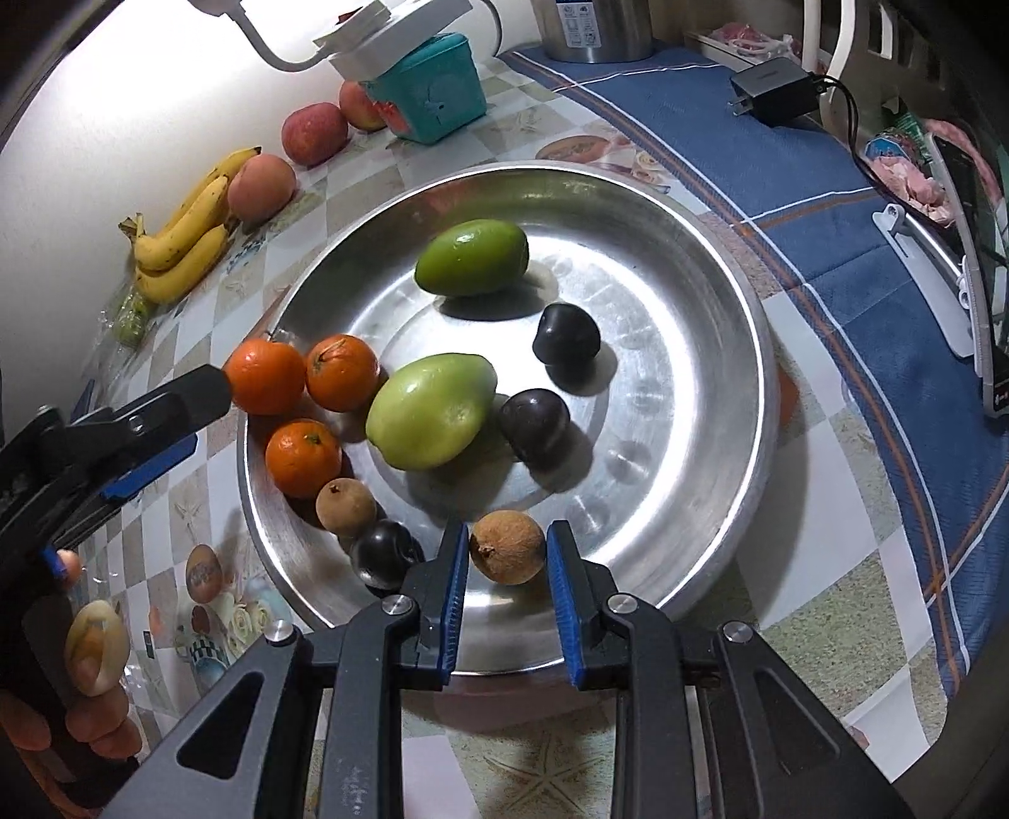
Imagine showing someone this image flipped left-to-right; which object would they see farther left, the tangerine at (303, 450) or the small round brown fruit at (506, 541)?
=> The small round brown fruit.
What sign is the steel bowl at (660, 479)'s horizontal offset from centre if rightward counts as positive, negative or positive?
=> Positive.
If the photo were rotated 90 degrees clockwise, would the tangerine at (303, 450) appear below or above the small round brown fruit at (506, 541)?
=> Above.
